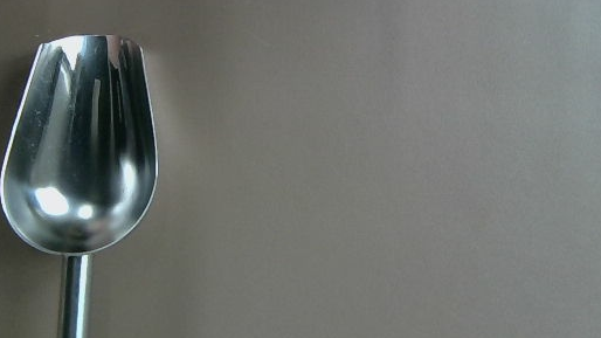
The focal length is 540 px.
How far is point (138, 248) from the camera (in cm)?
37.7
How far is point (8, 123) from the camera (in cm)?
38.3
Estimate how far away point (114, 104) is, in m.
0.365
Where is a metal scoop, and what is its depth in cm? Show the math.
Position in the image: (81, 164)
Opposite edges: (0, 184), (139, 222)
Apparent span = √((139 - 0)² + (222 - 184)²) = 144 px
Actual span ≈ 9.1 cm
Depth = focal length × actual span / apparent span = 540 × 9.1 / 144 = 34.1 cm
